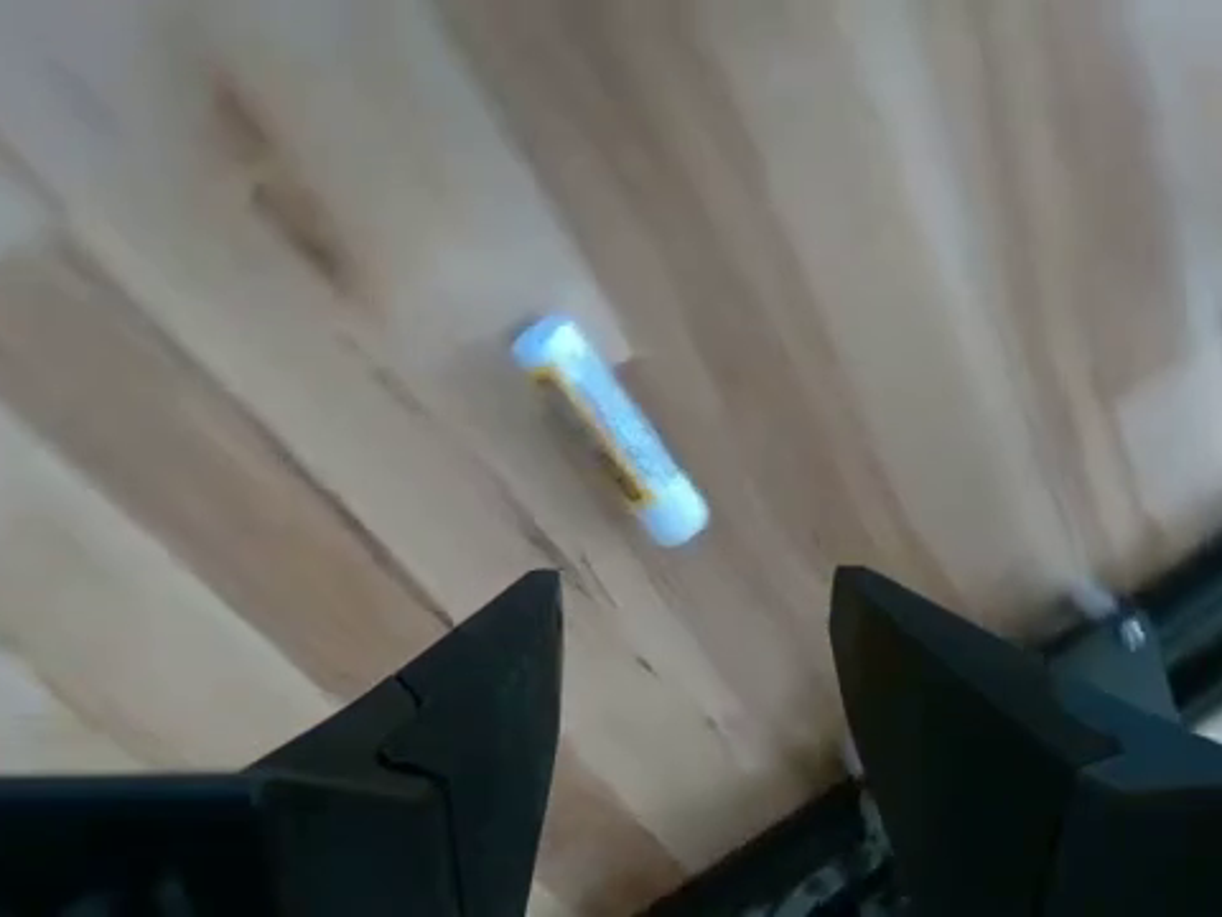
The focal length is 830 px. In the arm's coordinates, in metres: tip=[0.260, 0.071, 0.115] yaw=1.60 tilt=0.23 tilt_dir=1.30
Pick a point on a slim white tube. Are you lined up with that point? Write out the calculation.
Slim white tube: at (609, 431)
Spot straight below the gripper: (573, 345)
Gap right in the picture ≈ 0.008 m
Gap up in the picture ≈ -0.022 m
Picture right, in the arm's axes = (cos(yaw), sin(yaw)) = (cos(1.60), sin(1.60)) = (-0.029, 1.000)
Picture up, in the arm's axes = (-sin(yaw), cos(yaw)) = (-1.000, -0.029)
Move = gap right · picture right + gap up · picture up = 0.008 · (-0.029, 1.000) + (-0.022) · (-1.000, -0.029) = (0.022, 0.009) m
Target = tip + move = (0.260, 0.071) + (0.022, 0.009) = (0.282, 0.080) m
Length of the move = √(0.022² + 0.009²) = 0.024 m
Lined up (within 0.02 m)? 0.024 ≥ 0.02, so no
